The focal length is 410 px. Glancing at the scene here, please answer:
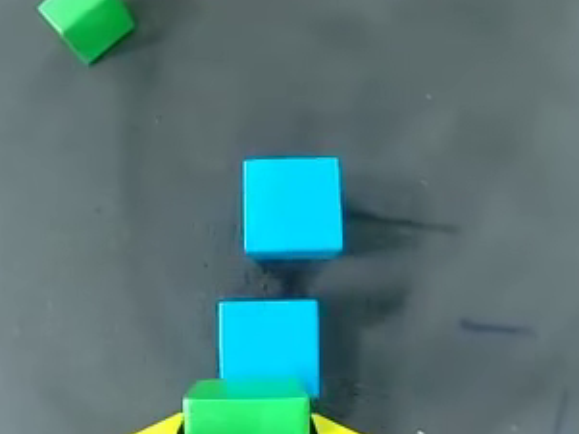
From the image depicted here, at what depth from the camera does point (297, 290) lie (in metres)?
0.15

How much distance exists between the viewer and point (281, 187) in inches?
4.96

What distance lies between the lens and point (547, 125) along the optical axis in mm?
165

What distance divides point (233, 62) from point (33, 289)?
131mm

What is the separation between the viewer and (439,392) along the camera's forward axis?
0.459ft

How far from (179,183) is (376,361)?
4.03 inches

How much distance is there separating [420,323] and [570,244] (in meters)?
0.08

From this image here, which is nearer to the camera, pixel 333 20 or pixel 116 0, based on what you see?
pixel 116 0

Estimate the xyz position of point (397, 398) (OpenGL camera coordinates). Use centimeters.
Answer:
(4.2, -6.8, -14.0)

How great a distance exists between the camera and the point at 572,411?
0.448 ft

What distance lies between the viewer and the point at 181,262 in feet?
0.49

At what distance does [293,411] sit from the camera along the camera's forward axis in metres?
0.09

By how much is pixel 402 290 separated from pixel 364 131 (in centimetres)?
6.5

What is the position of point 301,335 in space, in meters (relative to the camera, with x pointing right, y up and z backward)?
(0.004, -0.035, -0.117)

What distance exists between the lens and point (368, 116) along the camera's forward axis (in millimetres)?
164

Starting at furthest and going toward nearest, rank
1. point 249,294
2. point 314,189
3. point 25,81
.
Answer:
1. point 25,81
2. point 249,294
3. point 314,189

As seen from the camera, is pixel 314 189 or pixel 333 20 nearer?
pixel 314 189

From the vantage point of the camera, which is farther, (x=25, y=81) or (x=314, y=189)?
(x=25, y=81)

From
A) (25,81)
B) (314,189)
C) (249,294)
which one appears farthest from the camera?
(25,81)

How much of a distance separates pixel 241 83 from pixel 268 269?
0.08 meters

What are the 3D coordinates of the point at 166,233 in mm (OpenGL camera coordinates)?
(-47, -6, -153)

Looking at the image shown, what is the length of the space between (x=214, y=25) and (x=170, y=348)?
144 millimetres

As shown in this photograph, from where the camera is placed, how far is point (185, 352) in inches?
5.62
